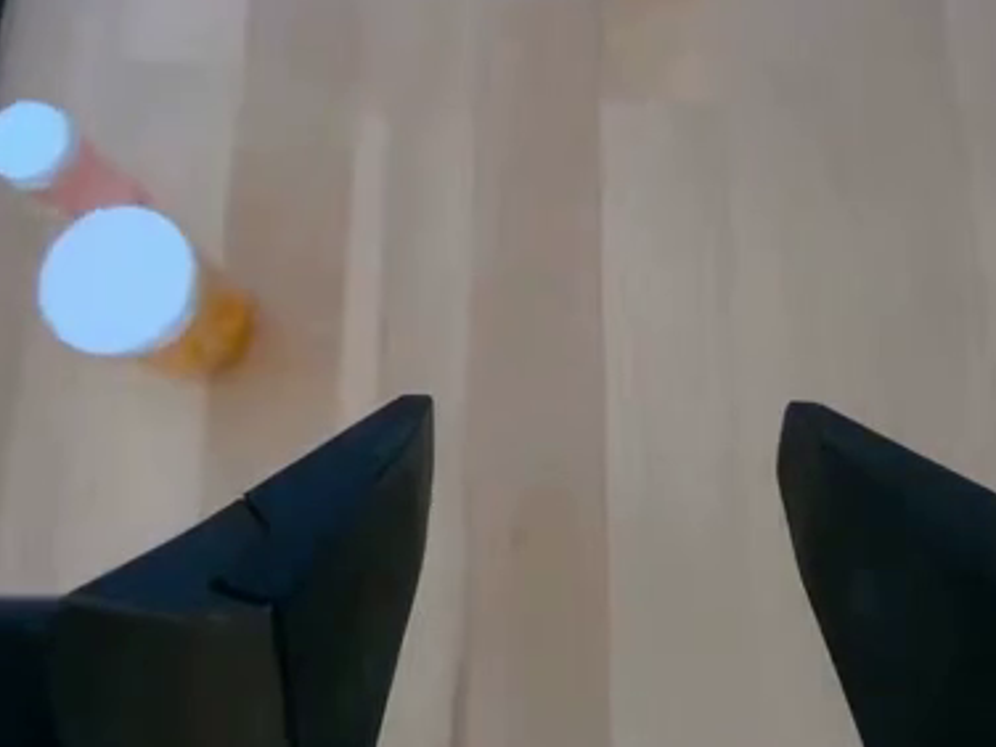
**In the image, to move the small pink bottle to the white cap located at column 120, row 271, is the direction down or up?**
down

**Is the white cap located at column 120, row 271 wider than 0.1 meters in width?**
no

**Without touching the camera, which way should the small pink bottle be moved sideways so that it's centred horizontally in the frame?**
right

